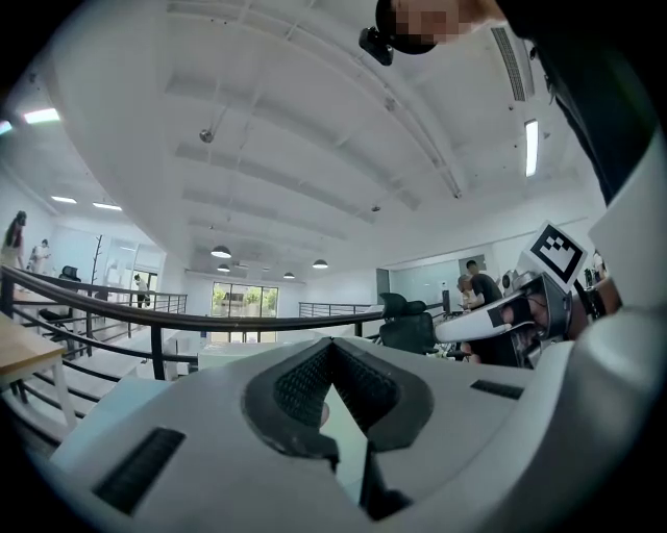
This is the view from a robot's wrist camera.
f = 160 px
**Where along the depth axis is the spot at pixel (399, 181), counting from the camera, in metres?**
Roughly 3.142 metres from the viewpoint.

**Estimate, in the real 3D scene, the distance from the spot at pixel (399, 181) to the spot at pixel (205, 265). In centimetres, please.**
Around 743.8 centimetres.

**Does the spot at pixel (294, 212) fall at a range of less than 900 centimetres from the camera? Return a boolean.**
True

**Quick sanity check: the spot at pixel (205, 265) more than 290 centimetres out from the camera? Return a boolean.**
True

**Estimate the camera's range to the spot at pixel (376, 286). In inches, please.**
195.4 inches, roughly.

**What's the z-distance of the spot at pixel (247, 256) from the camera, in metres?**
Maybe 6.350 metres.

